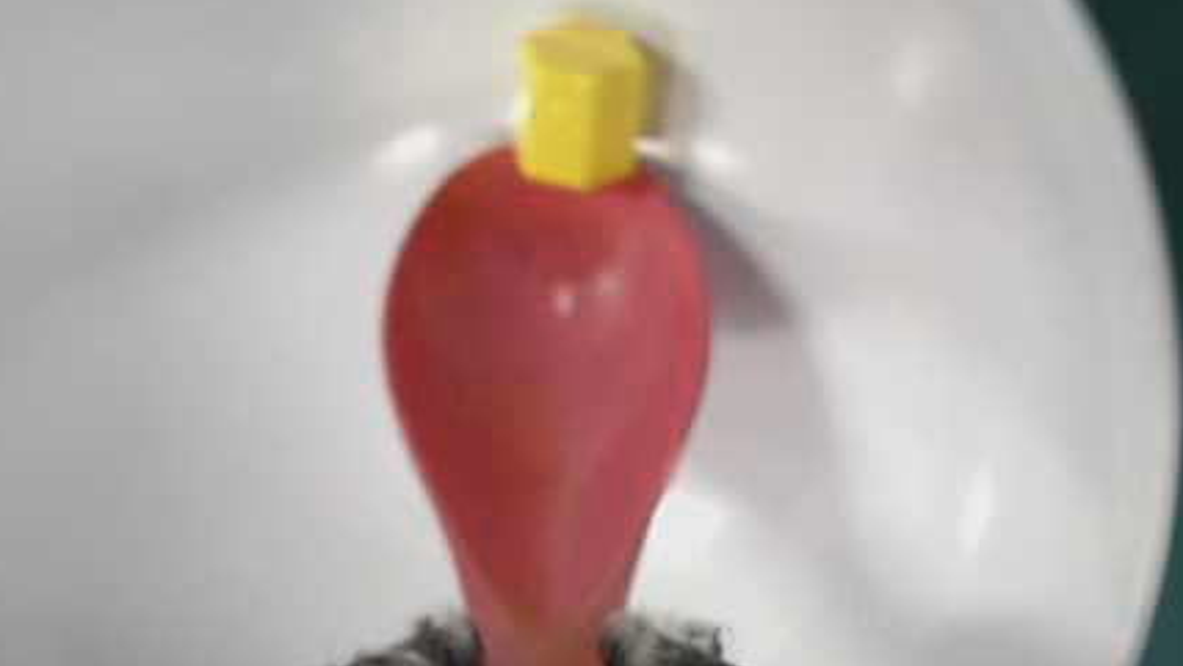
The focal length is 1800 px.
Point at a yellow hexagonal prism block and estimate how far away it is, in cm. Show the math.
Position in the image: (581, 106)
Edges: (577, 189), (587, 24)
Span in the image = √((587 − 577)² + (189 − 24)²) = 165 px
Real span ≈ 1.8 cm
Depth = focal length × real span ÷ span in the image = 1800 × 1.8 ÷ 165 = 19.6 cm
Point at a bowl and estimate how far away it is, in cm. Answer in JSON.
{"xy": [31, 396], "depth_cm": 21.7}
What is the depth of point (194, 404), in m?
0.228
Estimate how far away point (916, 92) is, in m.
0.178
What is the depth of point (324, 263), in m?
0.227
